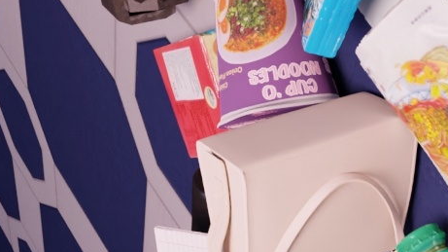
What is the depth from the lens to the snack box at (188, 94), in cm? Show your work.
Edge pixels: (159, 47), (196, 157)
Actual span across the view ≈ 13.8 cm
Span in pixels = √((196 - 159)² + (157 - 47)²) = 116 px
Focal length ≈ 890 px
Distance from the camera = focal length × actual span / span in pixels = 890 × 13.8 / 116 = 105.9 cm
